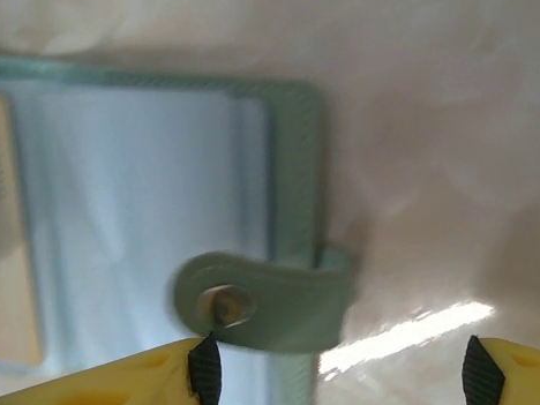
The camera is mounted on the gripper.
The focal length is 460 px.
How far does the gold card at 4,310 sit to either side of the jaws?
=> 0.119 m to the left
If we only count the gripper's forward direction, how far is the gold card at 4,310 from the fingertips?
=> 0.056 m
